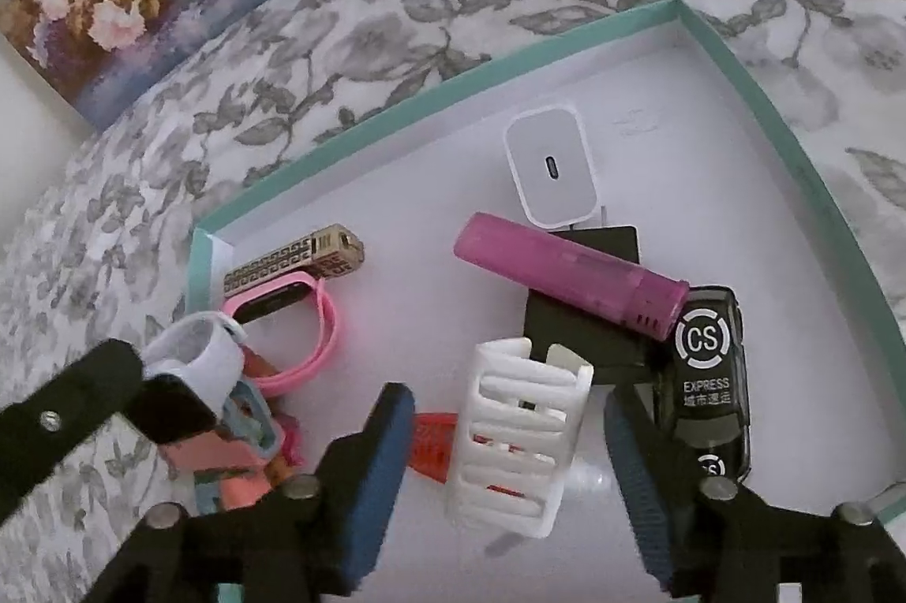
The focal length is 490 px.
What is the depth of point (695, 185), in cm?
18.8
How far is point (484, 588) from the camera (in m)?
0.157
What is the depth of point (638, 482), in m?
0.086
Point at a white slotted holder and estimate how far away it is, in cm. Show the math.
Location: (506, 446)
Opposite edges: (458, 420), (574, 449)
Size in pixels = sqrt((574 - 458)**2 + (449 - 420)**2) = 120 px
Physical size ~ 3.0 cm
Distance = focal length * physical size / size in pixels = 490 * 3.0 / 120 = 12.2 cm
